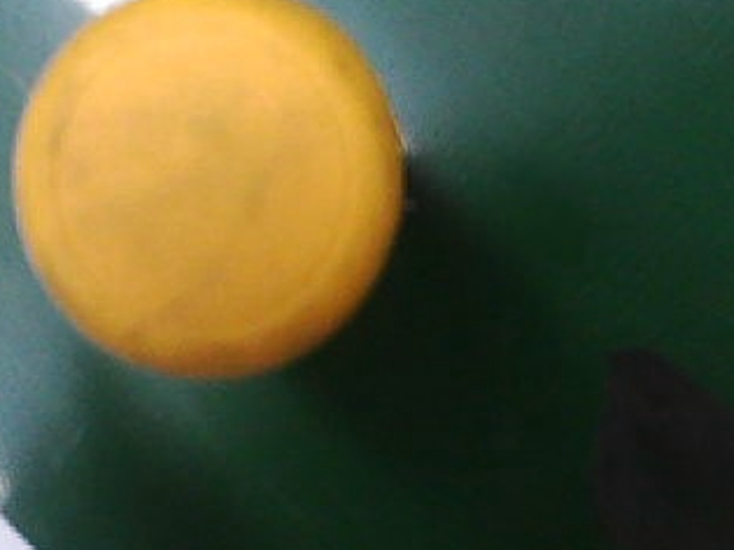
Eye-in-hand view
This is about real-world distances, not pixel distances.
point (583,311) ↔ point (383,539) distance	47mm
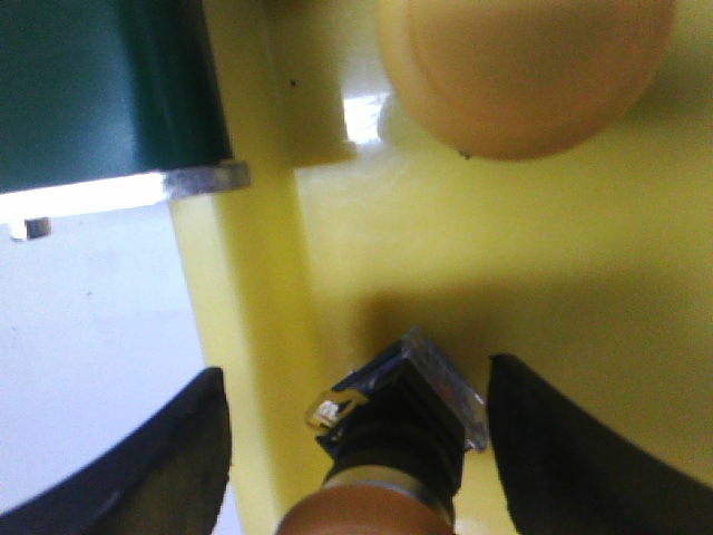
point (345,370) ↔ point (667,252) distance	97mm
